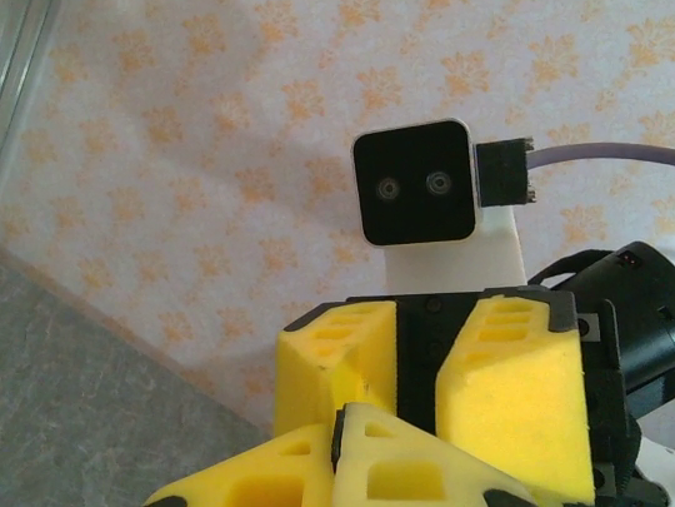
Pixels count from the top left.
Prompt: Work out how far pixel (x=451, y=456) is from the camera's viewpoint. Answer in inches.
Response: Looks like 3 in.

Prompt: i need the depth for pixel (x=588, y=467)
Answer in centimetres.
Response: That's 10 cm.

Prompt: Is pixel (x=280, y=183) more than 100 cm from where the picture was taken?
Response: no

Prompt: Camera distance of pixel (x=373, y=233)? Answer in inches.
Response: It's roughly 7 in from the lens.

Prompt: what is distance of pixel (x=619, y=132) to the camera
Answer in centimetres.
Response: Around 54 cm.

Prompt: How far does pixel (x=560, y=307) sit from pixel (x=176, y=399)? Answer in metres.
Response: Roughly 0.61 m.

